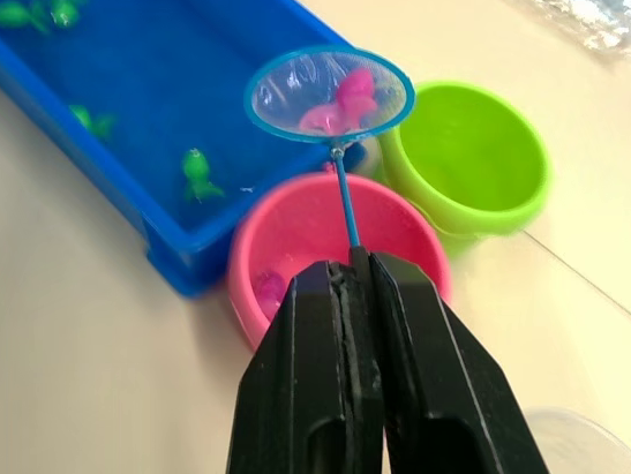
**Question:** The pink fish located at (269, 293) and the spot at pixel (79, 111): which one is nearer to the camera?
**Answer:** the pink fish located at (269, 293)

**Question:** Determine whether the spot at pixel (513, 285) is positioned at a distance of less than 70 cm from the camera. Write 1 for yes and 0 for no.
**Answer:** 1

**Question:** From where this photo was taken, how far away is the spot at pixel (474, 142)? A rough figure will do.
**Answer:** approx. 34 cm

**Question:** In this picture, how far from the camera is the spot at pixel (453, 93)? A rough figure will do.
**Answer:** approx. 32 cm

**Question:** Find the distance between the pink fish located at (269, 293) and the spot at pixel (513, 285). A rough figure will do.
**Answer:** approx. 19 cm

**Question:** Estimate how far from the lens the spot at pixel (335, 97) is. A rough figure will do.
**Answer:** approx. 20 cm

